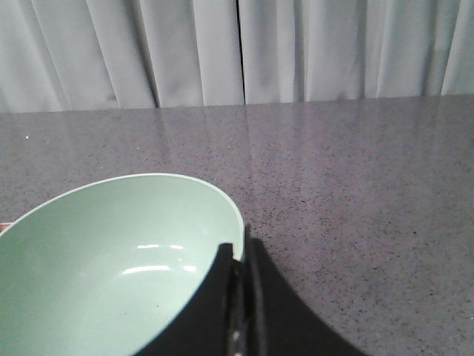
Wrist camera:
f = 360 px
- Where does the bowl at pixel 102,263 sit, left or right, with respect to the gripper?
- The bowl at pixel 102,263? left.
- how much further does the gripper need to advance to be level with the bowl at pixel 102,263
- 7.8 in.
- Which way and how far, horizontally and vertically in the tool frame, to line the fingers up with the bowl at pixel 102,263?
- Move 5.2 in left and 5.4 in down.
